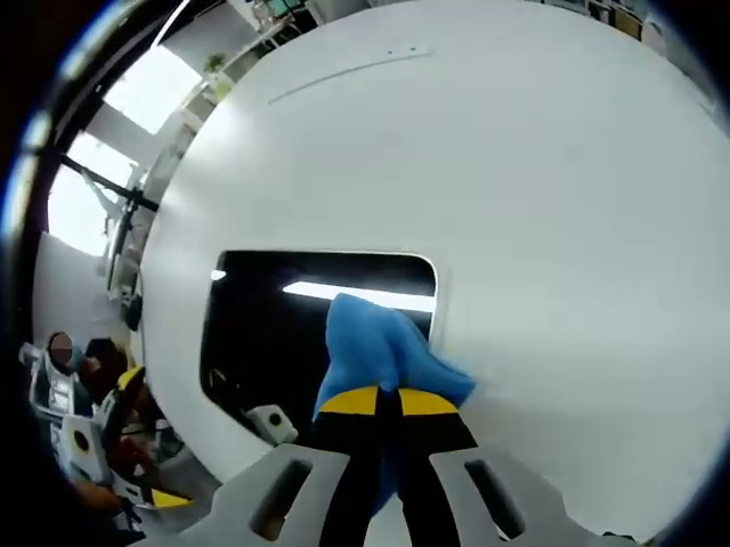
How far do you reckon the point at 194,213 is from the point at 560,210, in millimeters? 466
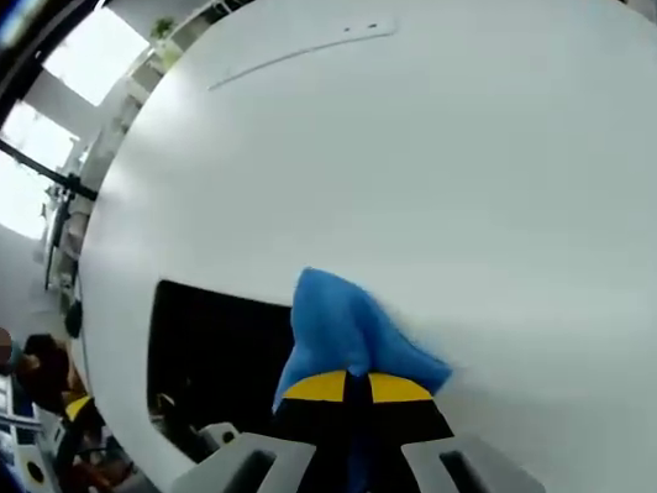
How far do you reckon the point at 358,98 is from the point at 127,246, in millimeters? 348
